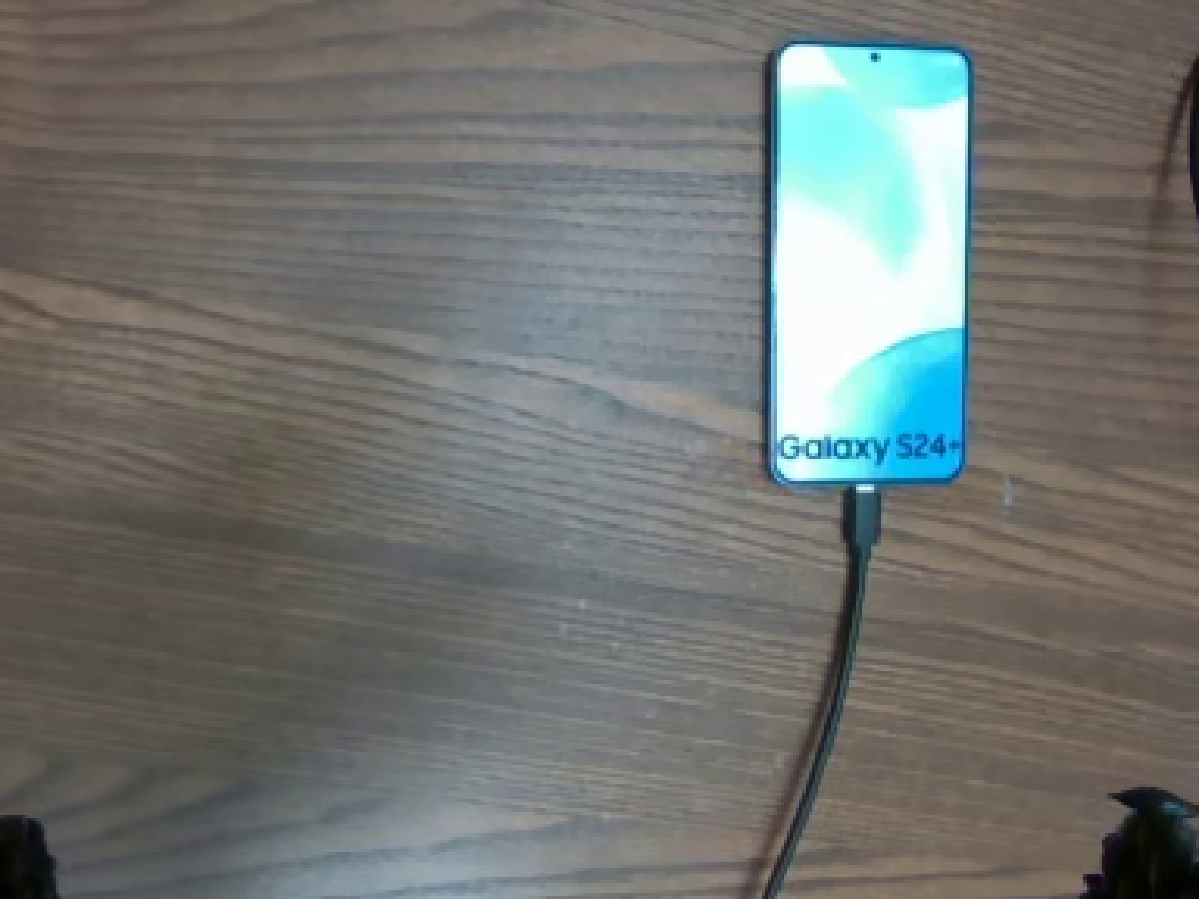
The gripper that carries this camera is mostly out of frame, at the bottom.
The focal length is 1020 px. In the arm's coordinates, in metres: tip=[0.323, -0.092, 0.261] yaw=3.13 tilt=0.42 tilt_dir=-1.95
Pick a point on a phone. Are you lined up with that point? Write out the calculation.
Phone: at (869, 98)
Where the gripper would land: (421, 565)
Gap right in the image ≈ 0.156 m
Gap up in the image ≈ 0.169 m
Image right, in the arm's axes = (cos(yaw), sin(yaw)) = (cos(3.13), sin(3.13)) = (-1.000, 0.012)
Image up, in the arm's axes = (-sin(yaw), cos(yaw)) = (-0.012, -1.000)
Move = gap right × image right + gap up × image up = 0.156 × (-1.000, 0.012) + 0.169 × (-0.012, -1.000) = (-0.158, -0.167) m
Target = tip + move = (0.323, -0.092) + (-0.158, -0.167) = (0.165, -0.259) m
Distance to move = √((-0.158)² + (-0.167)²) = 0.230 m
Lined up (within 0.02 m)? 0.230 ≥ 0.02, so no
